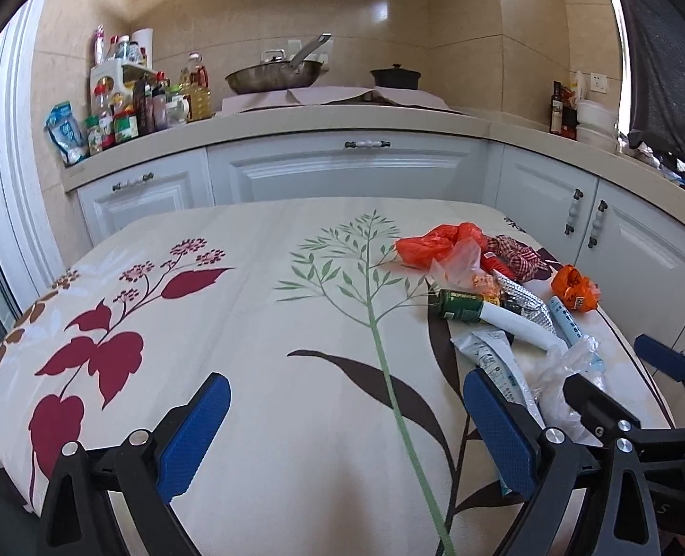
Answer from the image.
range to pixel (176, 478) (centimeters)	5.9
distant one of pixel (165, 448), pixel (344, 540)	pixel (344, 540)
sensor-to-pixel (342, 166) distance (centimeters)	70.4
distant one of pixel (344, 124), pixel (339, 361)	pixel (344, 124)
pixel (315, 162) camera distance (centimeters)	68.3
